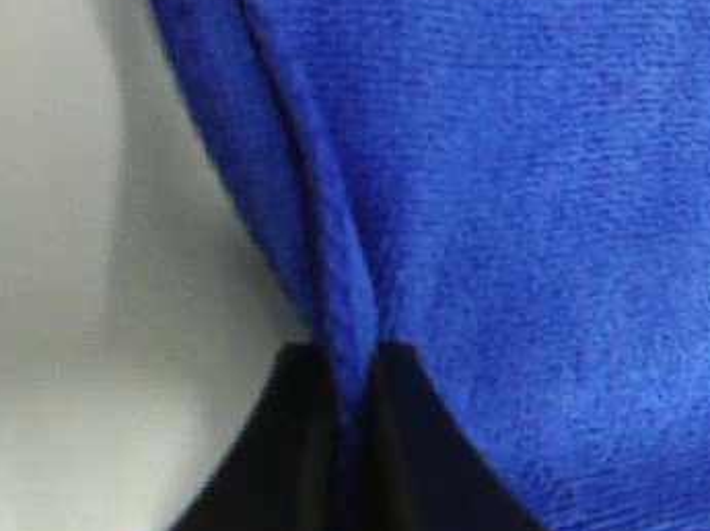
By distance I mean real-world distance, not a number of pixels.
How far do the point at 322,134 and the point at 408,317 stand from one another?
0.03 meters

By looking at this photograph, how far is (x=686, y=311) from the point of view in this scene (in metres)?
0.15

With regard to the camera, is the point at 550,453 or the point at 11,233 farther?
the point at 550,453

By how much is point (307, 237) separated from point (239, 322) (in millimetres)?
15

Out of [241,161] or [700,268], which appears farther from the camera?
[700,268]

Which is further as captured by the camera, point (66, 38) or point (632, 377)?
point (632, 377)

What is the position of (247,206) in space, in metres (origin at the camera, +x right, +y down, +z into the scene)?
(-0.013, -0.007, 0.121)

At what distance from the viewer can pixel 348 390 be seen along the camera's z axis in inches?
4.21

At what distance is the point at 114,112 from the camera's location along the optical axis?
0.380ft

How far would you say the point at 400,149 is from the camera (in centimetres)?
12.8

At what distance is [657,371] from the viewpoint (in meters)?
0.15

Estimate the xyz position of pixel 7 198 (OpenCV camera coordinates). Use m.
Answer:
(-0.039, -0.007, 0.113)

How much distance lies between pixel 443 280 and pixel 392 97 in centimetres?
2.6

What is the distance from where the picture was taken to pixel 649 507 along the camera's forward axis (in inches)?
6.21

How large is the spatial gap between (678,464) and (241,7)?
9.7cm

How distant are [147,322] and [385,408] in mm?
37

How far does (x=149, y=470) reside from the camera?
0.426 feet

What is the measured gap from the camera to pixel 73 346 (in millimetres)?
121

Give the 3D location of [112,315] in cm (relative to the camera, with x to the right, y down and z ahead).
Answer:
(-2.9, 0.6, 12.2)

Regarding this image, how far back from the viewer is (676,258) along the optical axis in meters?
0.15

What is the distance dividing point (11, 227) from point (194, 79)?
0.087ft
